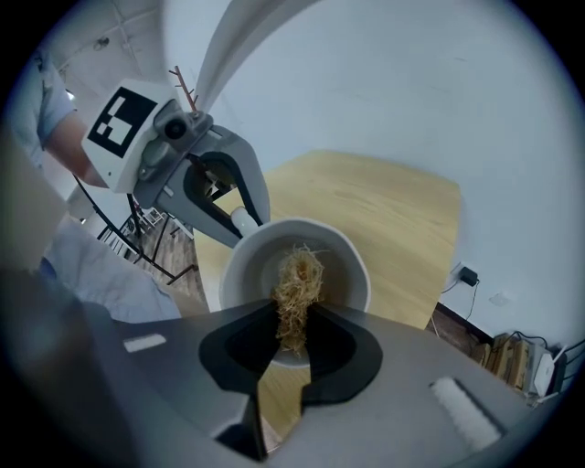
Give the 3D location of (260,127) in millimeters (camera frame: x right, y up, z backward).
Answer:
(-230, 706, -786)

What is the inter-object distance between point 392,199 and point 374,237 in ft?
0.388

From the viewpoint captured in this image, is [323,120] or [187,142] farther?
[323,120]

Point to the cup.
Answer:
(350, 267)

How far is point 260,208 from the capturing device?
0.372ft

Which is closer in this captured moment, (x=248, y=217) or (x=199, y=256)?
(x=248, y=217)

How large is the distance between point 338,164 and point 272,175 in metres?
0.240

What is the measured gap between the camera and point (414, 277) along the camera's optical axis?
14.9cm

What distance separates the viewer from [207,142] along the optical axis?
0.095m

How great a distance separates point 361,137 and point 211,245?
57.7cm

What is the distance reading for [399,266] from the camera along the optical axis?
165 mm

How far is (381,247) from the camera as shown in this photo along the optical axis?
0.636ft

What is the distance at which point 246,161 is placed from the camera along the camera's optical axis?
107 millimetres

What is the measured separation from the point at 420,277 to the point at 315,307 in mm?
168

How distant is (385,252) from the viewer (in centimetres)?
18.6

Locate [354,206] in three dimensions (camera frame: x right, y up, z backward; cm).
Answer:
(12.4, 5.4, -27.1)

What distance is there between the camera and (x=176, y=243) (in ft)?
5.525

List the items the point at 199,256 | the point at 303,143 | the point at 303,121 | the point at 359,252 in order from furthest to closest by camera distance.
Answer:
the point at 303,143
the point at 303,121
the point at 199,256
the point at 359,252
